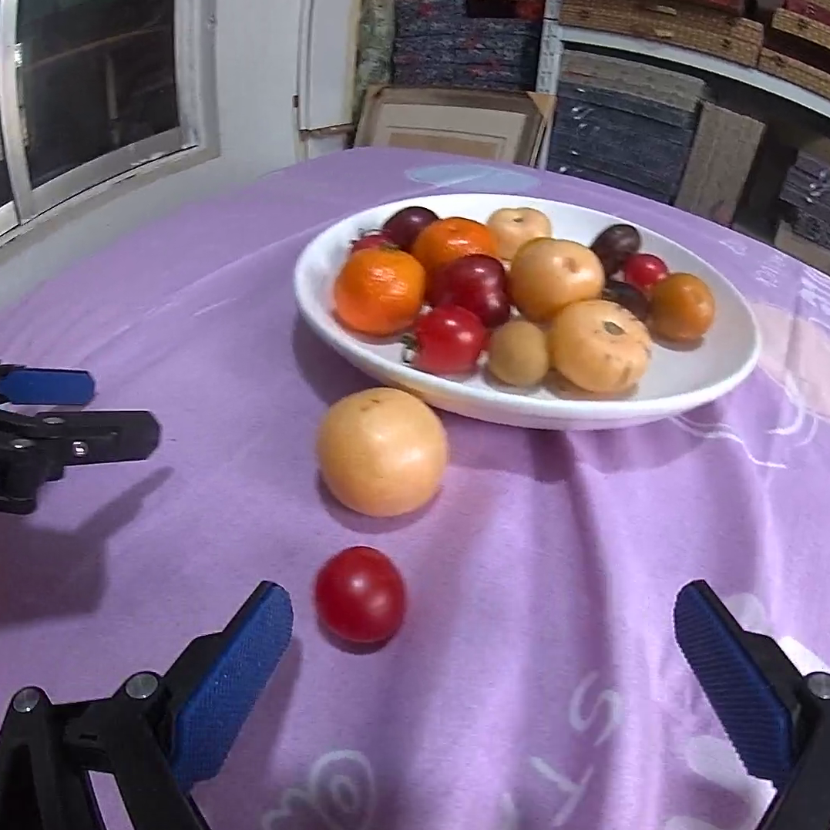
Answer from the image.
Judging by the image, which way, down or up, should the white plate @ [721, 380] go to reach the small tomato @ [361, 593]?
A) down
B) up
A
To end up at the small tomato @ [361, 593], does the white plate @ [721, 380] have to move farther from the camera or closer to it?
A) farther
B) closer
B
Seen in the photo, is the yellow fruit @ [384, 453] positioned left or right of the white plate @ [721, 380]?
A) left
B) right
A
